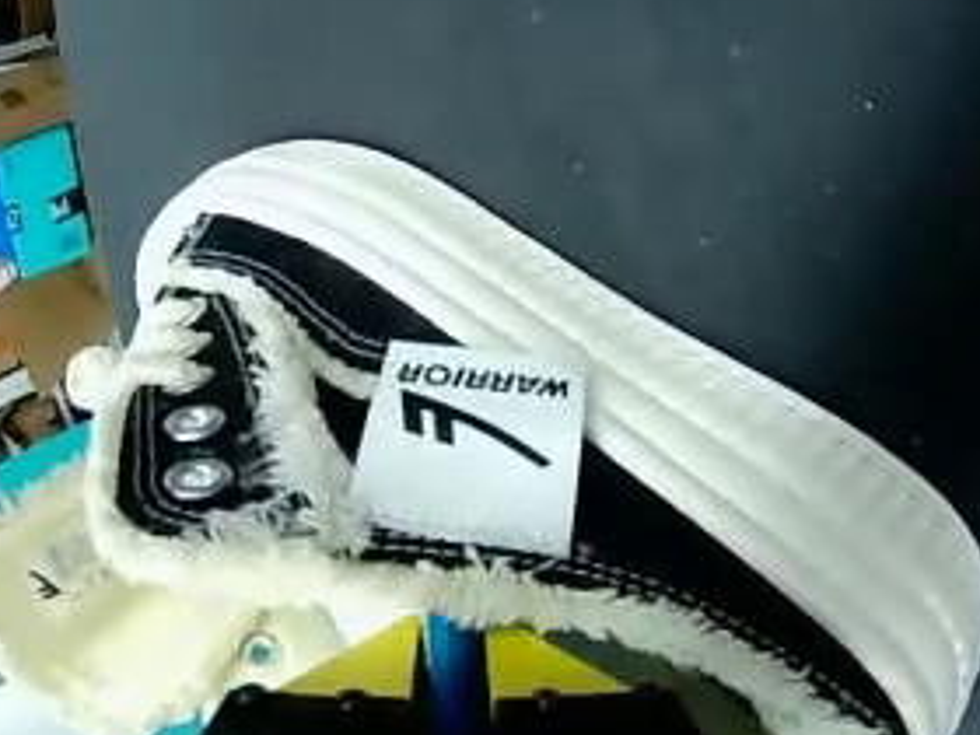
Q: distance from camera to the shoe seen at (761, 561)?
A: 89 millimeters
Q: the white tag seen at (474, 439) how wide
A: 32 millimeters
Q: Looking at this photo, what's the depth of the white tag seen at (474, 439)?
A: 106 millimeters
